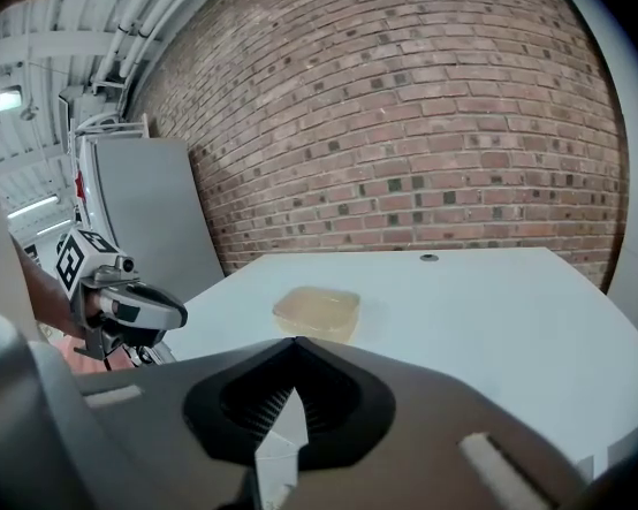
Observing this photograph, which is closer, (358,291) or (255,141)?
(358,291)

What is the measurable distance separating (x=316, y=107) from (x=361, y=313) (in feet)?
2.292

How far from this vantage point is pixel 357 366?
0.237ft

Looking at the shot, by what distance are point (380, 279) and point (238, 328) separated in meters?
0.390

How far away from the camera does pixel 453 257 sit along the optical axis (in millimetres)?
489

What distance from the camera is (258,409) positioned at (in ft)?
0.220

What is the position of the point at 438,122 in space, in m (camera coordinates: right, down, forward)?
(0.391, -0.416, 0.423)

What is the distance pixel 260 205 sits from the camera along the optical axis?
78.6cm

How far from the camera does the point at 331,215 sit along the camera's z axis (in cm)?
68.3

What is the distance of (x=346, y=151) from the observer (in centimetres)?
56.7

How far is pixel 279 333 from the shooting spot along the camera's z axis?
34.1 centimetres

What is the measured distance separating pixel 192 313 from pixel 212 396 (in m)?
0.558

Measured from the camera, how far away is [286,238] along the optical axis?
805 millimetres

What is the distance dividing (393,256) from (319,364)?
1.868 ft

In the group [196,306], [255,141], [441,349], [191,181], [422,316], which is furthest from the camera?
[191,181]

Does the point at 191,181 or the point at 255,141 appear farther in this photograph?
the point at 191,181

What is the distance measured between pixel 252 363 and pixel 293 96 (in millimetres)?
823

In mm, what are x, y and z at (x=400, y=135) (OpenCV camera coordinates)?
(274, -389, 485)

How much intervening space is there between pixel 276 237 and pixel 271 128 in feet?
1.632

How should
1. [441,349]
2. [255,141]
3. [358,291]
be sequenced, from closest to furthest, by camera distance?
[441,349], [358,291], [255,141]

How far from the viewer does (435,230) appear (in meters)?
0.558

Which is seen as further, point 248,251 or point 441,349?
point 248,251

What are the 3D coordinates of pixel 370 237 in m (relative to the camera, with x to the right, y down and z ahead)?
(0.197, -0.066, 0.658)
